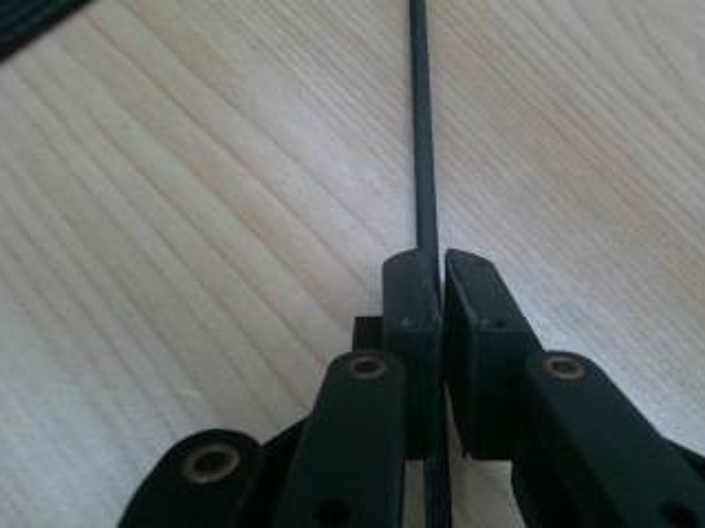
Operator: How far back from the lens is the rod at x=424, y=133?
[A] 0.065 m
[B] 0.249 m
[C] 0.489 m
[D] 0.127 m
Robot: [D]
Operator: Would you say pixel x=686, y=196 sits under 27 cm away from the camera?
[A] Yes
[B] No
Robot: [A]
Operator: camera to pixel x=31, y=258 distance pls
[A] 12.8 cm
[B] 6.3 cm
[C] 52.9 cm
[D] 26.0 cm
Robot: [A]
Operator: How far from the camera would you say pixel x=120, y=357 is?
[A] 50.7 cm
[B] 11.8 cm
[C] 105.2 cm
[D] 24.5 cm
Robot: [B]
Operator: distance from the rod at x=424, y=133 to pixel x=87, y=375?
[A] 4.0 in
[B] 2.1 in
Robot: [A]
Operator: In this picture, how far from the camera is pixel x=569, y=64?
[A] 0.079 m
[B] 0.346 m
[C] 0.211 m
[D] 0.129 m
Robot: [D]
